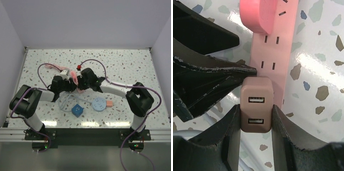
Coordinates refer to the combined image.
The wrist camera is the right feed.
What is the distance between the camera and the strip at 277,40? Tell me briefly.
7.0 inches from the camera.
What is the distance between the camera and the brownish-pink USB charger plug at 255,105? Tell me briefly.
5.1 inches from the camera.
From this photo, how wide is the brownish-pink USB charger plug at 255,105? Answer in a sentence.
It measures about 1.0 inches.
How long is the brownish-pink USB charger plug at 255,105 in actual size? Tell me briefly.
Probably 1.8 inches.
